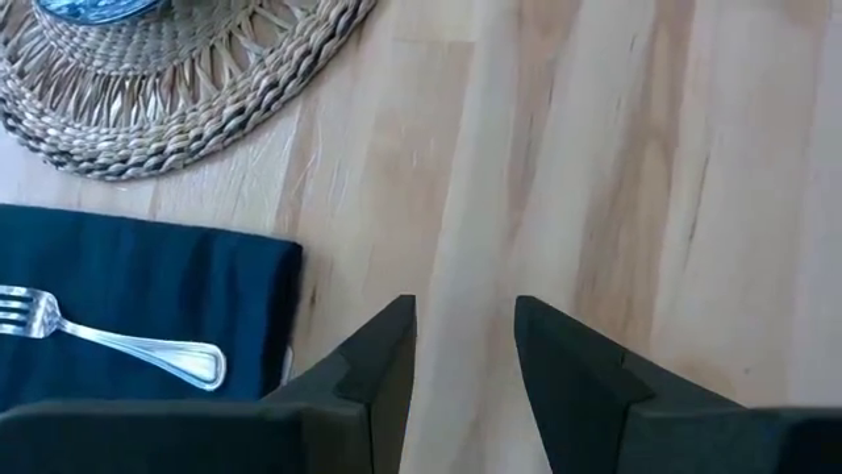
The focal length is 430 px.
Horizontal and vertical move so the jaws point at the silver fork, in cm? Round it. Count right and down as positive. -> (-13, 7)
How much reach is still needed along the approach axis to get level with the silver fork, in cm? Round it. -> 8
